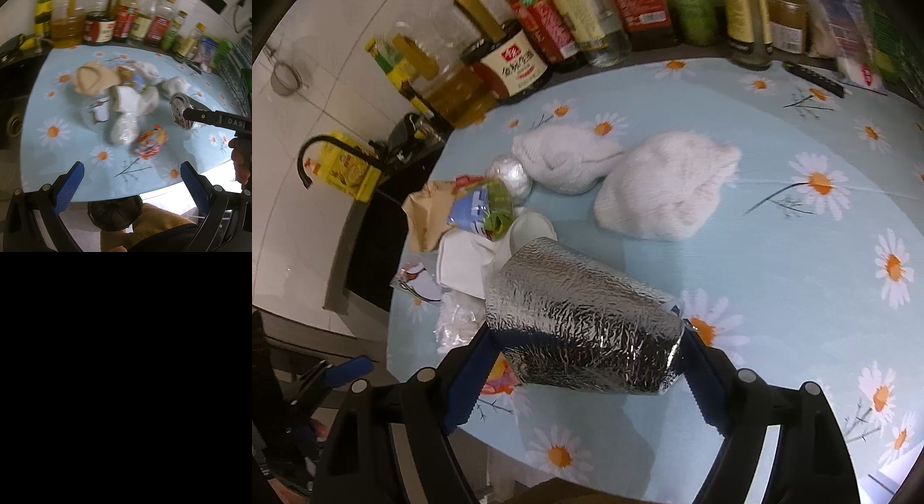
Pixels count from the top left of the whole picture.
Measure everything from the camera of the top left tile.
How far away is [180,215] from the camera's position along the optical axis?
939 millimetres

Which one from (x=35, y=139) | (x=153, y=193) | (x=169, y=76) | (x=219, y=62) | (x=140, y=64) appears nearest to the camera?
(x=35, y=139)

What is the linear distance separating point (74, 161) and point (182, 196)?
130.0cm

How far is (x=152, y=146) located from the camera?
7.44 inches

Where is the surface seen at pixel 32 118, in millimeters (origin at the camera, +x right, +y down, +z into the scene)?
(-191, -16, 189)

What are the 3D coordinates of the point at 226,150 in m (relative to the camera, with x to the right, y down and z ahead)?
(0.322, 0.075, 0.280)

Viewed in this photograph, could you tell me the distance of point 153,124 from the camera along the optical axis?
0.25m

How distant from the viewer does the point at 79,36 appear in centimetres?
29.3

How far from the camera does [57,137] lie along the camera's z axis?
0.19m

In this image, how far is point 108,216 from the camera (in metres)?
0.46

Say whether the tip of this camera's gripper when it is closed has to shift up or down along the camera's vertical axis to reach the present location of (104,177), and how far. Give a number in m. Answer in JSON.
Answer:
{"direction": "down", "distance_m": 0.046}

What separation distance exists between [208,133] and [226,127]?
0.657ft

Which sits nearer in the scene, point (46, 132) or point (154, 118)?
point (46, 132)

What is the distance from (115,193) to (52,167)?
116mm

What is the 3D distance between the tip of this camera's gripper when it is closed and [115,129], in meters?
0.07

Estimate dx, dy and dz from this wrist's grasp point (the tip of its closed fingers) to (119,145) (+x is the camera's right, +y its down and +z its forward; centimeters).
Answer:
(-1.9, -0.8, 6.3)

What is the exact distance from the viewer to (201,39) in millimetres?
355

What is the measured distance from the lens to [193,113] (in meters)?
0.16

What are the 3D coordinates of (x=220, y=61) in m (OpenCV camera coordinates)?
(0.532, -0.380, 0.446)

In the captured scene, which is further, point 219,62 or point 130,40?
point 219,62

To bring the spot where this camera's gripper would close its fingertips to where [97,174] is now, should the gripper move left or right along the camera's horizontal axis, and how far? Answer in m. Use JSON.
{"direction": "left", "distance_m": 0.055}

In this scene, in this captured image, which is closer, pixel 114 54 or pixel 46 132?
pixel 46 132

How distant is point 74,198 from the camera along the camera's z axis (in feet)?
0.52

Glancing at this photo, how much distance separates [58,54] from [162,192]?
1.28 meters

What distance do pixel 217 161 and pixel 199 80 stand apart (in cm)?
31.9

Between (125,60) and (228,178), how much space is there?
2017mm

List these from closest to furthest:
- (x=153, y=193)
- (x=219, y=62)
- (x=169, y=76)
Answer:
(x=169, y=76) < (x=219, y=62) < (x=153, y=193)
